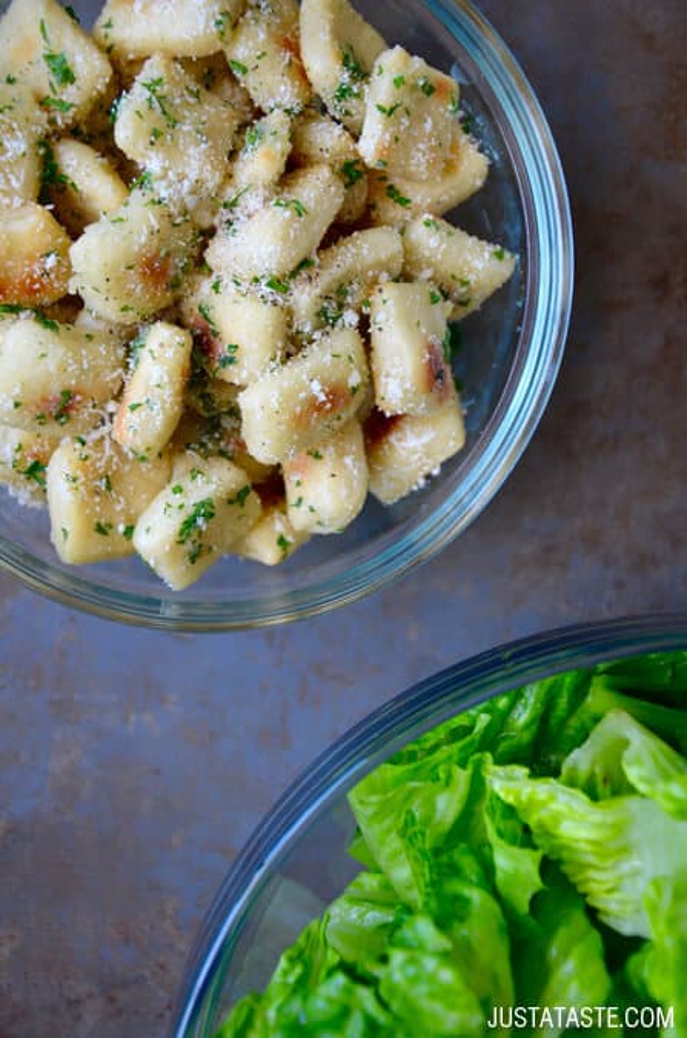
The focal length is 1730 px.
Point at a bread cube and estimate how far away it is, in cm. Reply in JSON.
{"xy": [175, 133], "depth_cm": 46.9}
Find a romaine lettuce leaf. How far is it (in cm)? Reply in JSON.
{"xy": [365, 918], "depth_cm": 45.7}
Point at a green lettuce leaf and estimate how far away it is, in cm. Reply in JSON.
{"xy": [409, 815], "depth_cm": 46.1}
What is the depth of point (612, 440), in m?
0.556
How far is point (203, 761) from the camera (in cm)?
56.0
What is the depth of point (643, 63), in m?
0.545
